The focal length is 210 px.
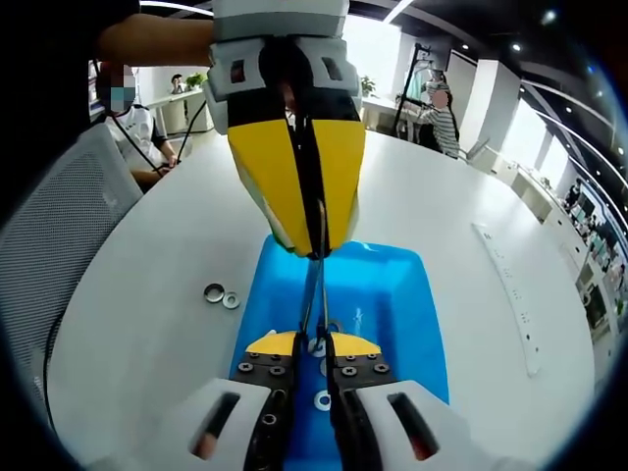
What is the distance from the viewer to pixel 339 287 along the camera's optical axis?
7.03 inches

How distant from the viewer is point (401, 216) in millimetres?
281

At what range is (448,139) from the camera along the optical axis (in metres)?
1.532

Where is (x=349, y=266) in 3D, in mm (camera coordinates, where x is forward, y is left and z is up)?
(165, -28, -21)

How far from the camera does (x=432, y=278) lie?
0.676 feet

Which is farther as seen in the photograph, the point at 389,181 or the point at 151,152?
the point at 151,152

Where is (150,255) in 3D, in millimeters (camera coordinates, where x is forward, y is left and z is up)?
(175, 181, -17)

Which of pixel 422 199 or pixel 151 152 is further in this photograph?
pixel 151 152

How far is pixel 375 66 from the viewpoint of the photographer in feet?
8.362

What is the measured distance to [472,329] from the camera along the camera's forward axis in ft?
0.526

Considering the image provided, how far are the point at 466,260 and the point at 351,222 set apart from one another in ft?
0.871

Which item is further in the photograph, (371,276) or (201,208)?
(201,208)

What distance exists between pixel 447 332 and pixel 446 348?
18 millimetres

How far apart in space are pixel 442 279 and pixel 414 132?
7.425ft

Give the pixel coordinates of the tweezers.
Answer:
[317,285]

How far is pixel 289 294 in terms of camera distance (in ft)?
0.564

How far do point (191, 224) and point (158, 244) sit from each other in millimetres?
49

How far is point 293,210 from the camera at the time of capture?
6.0 centimetres
